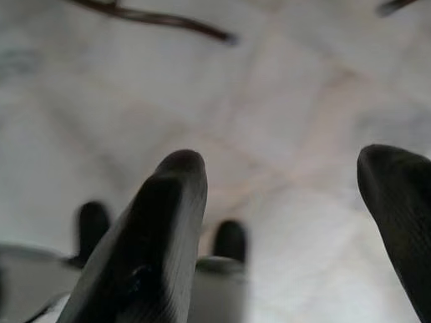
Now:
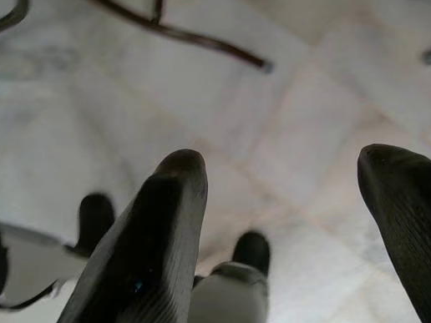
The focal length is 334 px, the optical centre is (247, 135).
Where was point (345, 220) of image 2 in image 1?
[329, 175]
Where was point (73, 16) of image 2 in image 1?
[27, 16]
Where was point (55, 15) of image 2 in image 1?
[7, 18]
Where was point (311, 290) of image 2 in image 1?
[306, 246]
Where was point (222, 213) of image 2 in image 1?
[210, 187]
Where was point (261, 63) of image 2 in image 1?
[225, 37]
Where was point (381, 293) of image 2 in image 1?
[371, 237]
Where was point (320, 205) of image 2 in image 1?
[303, 165]
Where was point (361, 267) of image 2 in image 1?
[350, 216]
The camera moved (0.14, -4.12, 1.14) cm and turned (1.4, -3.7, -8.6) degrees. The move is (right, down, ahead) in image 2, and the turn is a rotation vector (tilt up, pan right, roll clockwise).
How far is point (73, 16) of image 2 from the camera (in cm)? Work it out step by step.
Same point in image 1: (27, 16)
Lens distortion: small
With the camera's turn undone = (27, 16) rotated by (-1.4, 3.7, 8.6) degrees = (77, 1)
Shift in y = 1 − 16 = -15 px
Pixels from centre = 1 − 135 = -134 px
Depth = (focal length × move down − pixels from centre × move ahead) / shift = (334 × (-4.12) − (-134) × 1.14) / (-15) = (-1376.08 − (-152.76)) / (-15) = -1223.32 / (-15) = 81.6 cm
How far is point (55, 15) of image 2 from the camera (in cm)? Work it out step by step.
Same point in image 1: (7, 18)
Lens distortion: small
With the camera's turn undone = (7, 18) rotated by (-1.4, 3.7, 8.6) degrees = (58, 0)
Shift in y = 0 − 15 = -15 px
Pixels from centre = 0 − 135 = -135 px
Depth = (focal length × move down − pixels from centre × move ahead) / shift = (334 × (-4.12) − (-135) × 1.14) / (-15) = (-1376.08 − (-153.9)) / (-15) = -1222.18 / (-15) = 81.5 cm
